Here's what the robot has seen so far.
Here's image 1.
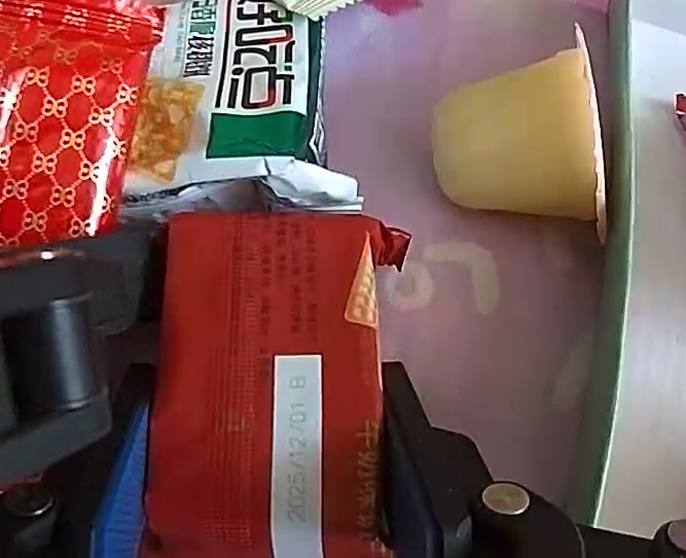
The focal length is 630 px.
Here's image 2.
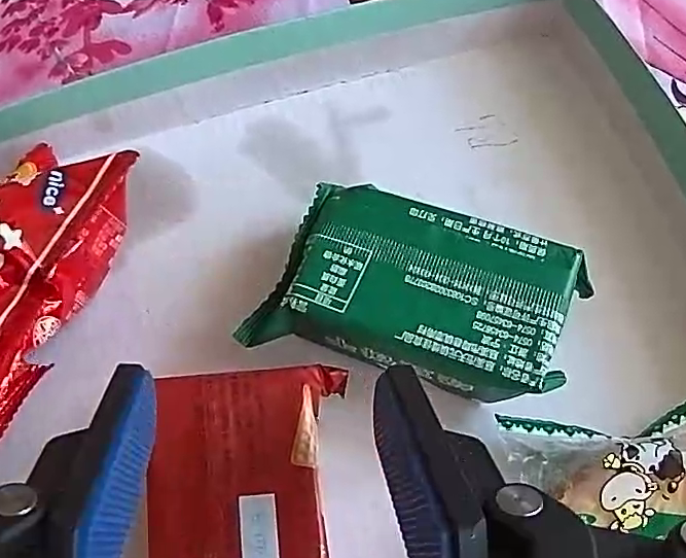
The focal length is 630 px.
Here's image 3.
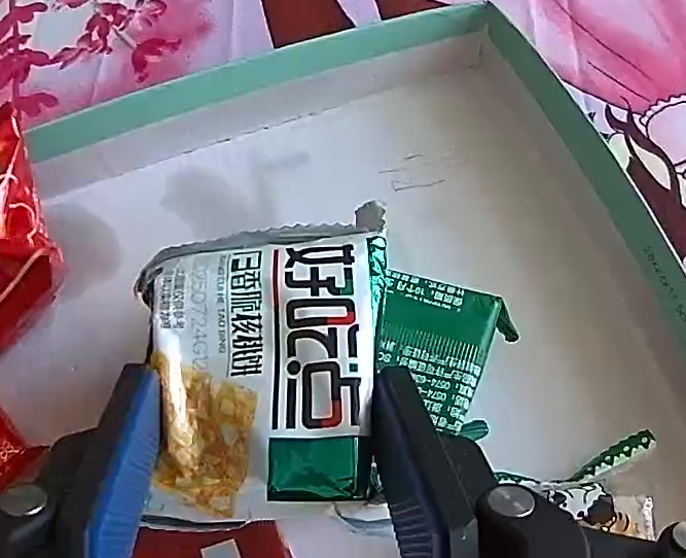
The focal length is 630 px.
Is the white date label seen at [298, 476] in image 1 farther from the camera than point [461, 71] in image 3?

No

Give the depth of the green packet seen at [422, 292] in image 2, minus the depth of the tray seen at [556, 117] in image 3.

-39 millimetres

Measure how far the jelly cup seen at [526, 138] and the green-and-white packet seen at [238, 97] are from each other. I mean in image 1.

60 millimetres

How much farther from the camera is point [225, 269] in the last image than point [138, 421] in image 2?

30 millimetres

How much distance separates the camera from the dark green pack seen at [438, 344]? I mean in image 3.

146 millimetres

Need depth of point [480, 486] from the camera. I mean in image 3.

87 millimetres

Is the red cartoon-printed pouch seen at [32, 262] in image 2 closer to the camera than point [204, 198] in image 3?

Yes

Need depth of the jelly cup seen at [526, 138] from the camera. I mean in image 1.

120 millimetres

